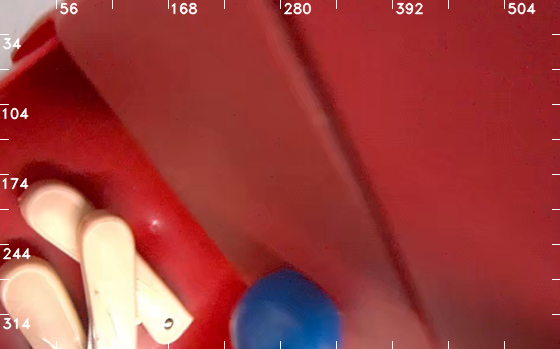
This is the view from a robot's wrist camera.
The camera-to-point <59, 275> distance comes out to 163 millimetres.
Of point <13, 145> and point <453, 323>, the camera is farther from point <13, 145>.
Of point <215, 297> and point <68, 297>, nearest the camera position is point <68, 297>.
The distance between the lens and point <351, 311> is 107 millimetres.
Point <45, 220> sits 152 millimetres from the camera.
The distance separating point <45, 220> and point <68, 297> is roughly 32 millimetres.
